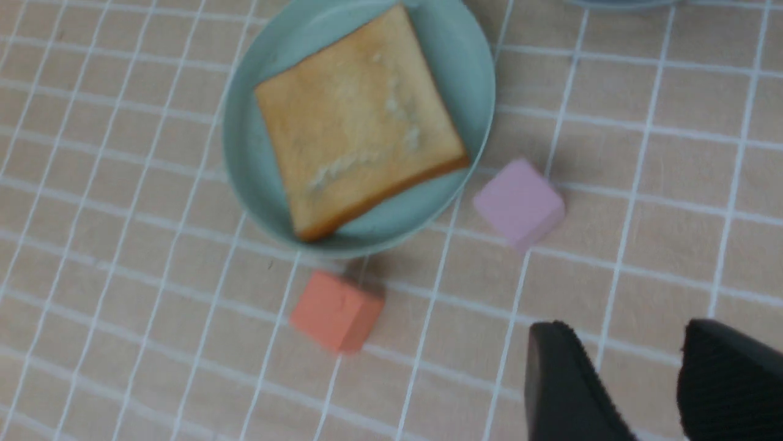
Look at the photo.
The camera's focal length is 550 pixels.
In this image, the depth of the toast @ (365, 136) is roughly 34.4 centimeters.
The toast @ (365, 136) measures 11.3 centimeters across.
